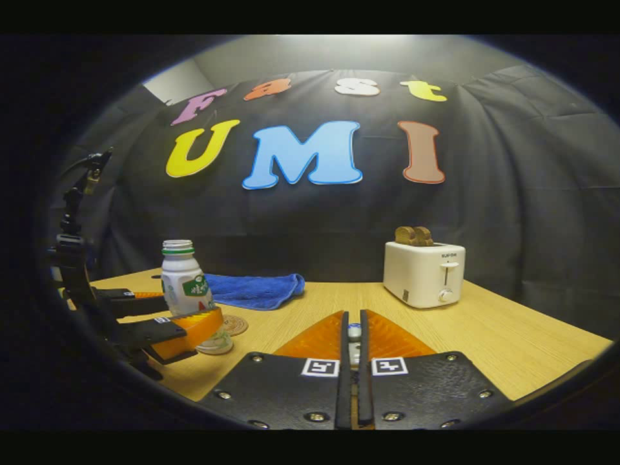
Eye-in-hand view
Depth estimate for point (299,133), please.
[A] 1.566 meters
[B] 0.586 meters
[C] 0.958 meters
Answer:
[B] 0.586 meters
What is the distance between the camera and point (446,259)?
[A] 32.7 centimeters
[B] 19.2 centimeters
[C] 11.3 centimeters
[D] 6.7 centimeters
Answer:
[A] 32.7 centimeters
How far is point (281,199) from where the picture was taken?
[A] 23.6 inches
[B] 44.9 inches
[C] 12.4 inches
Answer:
[A] 23.6 inches
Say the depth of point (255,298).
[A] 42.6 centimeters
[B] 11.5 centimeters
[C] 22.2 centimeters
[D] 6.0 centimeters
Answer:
[A] 42.6 centimeters
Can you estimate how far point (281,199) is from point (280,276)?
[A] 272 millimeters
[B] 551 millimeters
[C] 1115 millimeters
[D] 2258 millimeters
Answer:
[A] 272 millimeters
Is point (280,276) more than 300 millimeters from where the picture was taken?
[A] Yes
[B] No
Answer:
[A] Yes
